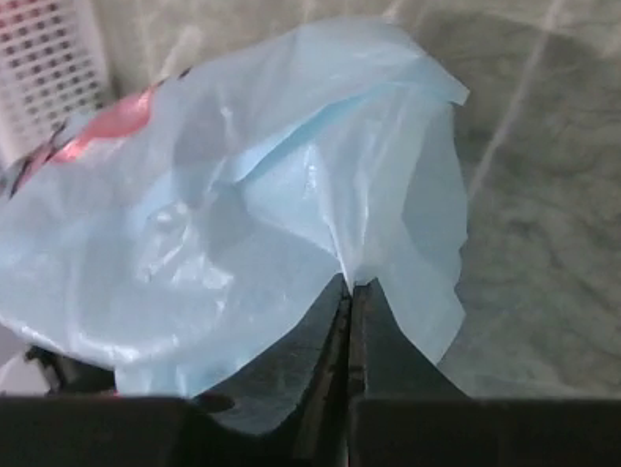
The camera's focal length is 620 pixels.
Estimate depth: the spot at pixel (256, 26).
about 29.8 cm

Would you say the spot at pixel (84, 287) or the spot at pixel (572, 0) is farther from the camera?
the spot at pixel (84, 287)

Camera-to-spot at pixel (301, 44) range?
about 19.8 cm

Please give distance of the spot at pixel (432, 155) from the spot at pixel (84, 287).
about 13.9 cm

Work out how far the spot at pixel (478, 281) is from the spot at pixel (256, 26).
about 16.3 cm

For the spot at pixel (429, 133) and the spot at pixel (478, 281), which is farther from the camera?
the spot at pixel (478, 281)

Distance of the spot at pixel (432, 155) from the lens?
about 17.5 cm

